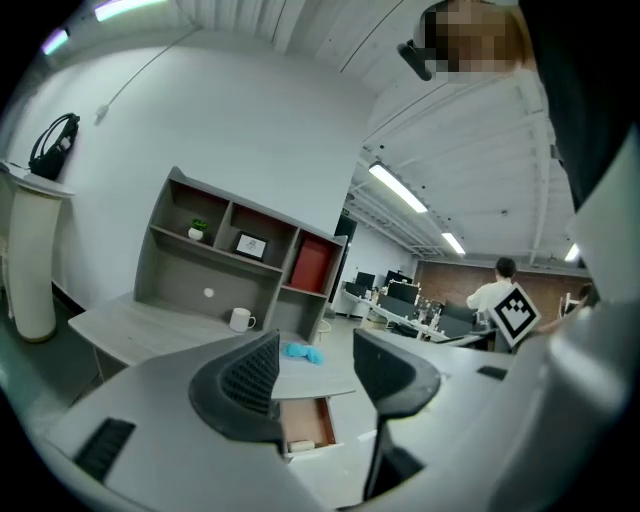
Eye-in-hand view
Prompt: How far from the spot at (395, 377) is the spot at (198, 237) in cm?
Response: 74.9cm

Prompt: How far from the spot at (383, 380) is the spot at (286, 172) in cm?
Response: 91.6cm

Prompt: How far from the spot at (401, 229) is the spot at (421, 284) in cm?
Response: 231.1cm

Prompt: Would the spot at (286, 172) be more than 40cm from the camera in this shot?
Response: yep

